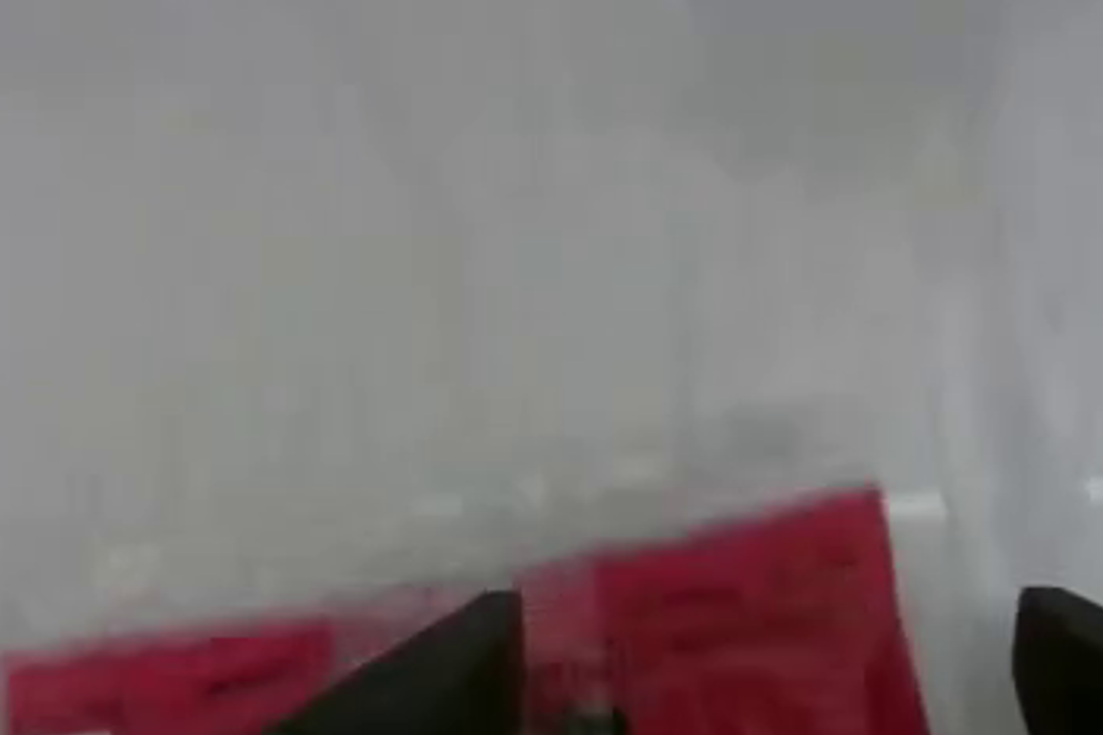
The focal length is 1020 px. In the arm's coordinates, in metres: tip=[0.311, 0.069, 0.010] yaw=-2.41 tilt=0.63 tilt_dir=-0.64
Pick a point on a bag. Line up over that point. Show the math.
Bag: pixel (727, 705)
Where the gripper would land: (771, 632)
Offset right in the picture ≈ -0.006 m
Offset up in the picture ≈ -0.008 m
Picture right, in the arm's axes = (cos(yaw), sin(yaw)) = (cos(-2.41), sin(-2.41)) = (-0.744, -0.668)
Picture up, in the arm's axes = (-sin(yaw), cos(yaw)) = (0.668, -0.744)
Move = offset right × picture right + offset up × picture up = -0.006 × (-0.744, -0.668) + (-0.008) × (0.668, -0.744) = (-0.001, 0.010) m
New position = tip + move = (0.311, 0.069) + (-0.001, 0.010) = (0.310, 0.079) m
Distance to move = √((-0.001)² + 0.010²) = 0.010 m
Lined up already (within 0.02 m)? 0.010 < 0.02, so yes
